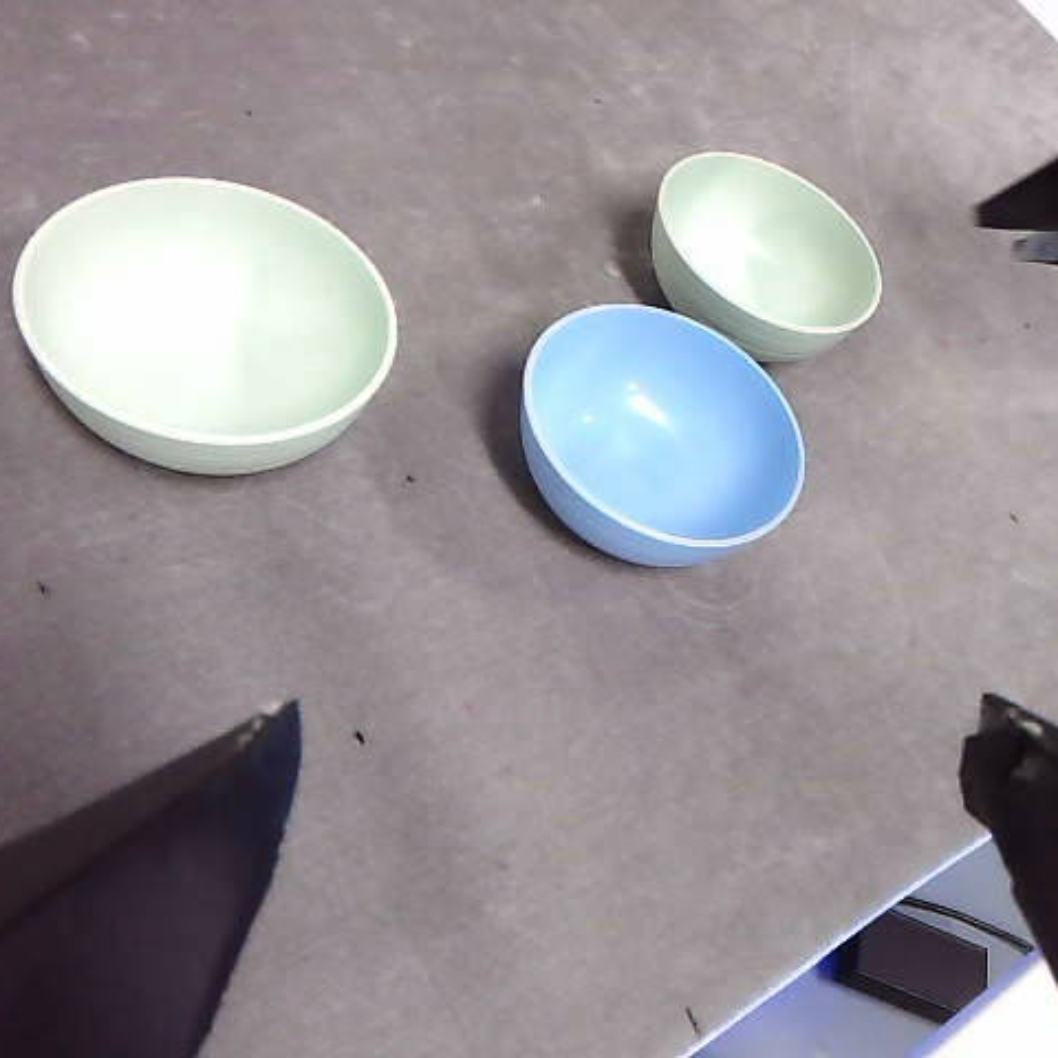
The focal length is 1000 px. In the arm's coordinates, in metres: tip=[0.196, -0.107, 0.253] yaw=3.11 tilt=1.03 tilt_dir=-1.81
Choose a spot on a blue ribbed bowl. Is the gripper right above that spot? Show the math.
Blue ribbed bowl: pixel (662, 430)
Spot straight below the gripper: (380, 1055)
Gap right in the picture ≈ 0.095 m
Gap up in the picture ≈ 0.284 m
Picture right, in the arm's axes = (cos(yaw), sin(yaw)) = (cos(3.11), sin(3.11)) = (-1.000, 0.032)
Picture up, in the arm's axes = (-sin(yaw), cos(yaw)) = (-0.032, -1.000)
Move = gap right · picture right + gap up · picture up = 0.095 · (-1.000, 0.032) + 0.284 · (-0.032, -1.000) = (-0.104, -0.281) m
Target = tip + move = (0.196, -0.107) + (-0.104, -0.281) = (0.092, -0.388) m
Distance to move = √((-0.104)² + (-0.281)²) = 0.300 m
Lined up (within 0.02 m)? 0.300 ≥ 0.02, so no
